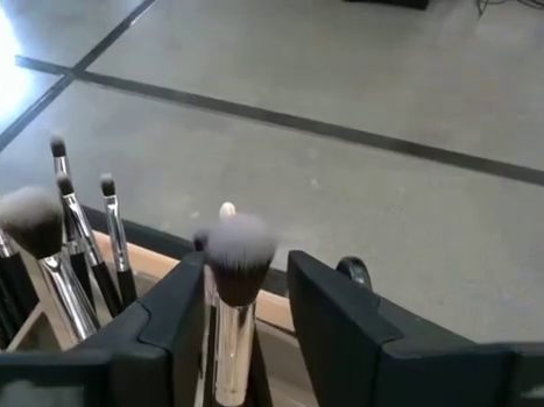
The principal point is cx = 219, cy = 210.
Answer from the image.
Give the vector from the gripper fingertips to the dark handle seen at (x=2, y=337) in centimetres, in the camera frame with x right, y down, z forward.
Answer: -10.6, 4.1, 5.9
